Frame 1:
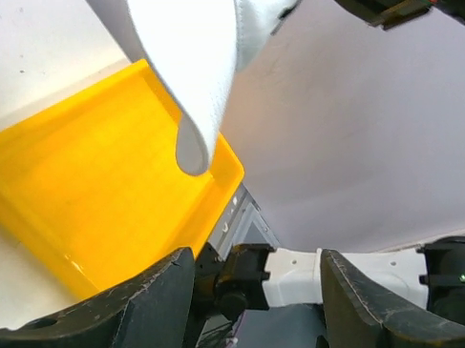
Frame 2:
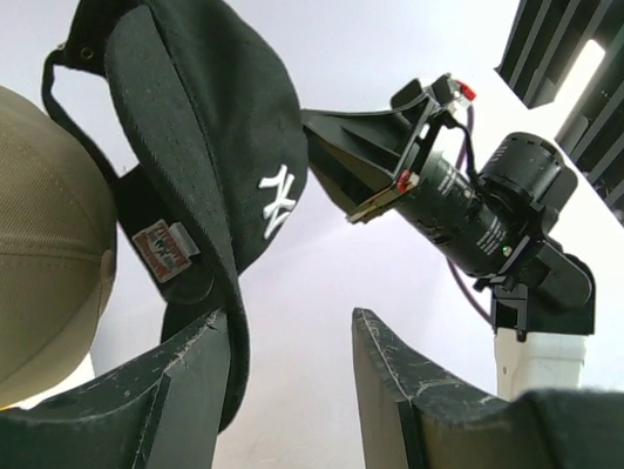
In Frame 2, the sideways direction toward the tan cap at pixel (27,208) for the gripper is left.
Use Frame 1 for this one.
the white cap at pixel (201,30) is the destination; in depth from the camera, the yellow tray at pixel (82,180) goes closer
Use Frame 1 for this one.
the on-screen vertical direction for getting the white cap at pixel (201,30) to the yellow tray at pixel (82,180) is down
